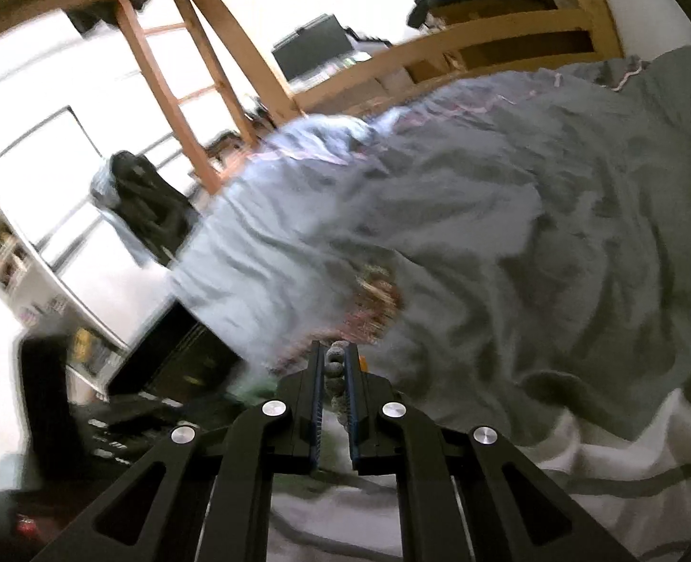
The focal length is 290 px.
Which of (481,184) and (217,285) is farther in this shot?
(217,285)

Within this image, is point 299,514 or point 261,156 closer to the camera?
point 299,514

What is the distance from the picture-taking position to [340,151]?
1.849 ft

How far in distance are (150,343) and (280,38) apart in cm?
206.9

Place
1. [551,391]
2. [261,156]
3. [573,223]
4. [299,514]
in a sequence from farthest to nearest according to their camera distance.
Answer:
[261,156], [573,223], [299,514], [551,391]

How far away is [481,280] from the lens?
17.8cm

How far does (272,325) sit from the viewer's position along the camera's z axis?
31.2 cm

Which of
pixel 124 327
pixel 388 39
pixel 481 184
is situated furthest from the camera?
pixel 124 327

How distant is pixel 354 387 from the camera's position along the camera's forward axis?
0.090 m

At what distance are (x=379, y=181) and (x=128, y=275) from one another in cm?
212.9

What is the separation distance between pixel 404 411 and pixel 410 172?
0.366 metres

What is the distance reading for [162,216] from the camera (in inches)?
52.91

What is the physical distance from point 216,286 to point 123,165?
4.106 feet

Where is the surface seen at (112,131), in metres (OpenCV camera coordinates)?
(-1.876, -1.223, 1.584)

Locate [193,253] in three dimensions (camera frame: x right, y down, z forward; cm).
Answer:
(-27.4, -5.1, 48.0)

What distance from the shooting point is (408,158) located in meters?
0.404

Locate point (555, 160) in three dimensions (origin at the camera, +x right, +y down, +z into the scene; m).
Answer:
(0.231, -0.131, 0.242)

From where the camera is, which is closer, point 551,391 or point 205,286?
point 551,391

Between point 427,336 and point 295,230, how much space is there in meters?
0.267

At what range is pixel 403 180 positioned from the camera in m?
0.358

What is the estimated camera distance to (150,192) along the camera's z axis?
1210 millimetres

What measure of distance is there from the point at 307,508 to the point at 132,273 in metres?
2.256

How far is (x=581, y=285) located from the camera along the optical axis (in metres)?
0.155
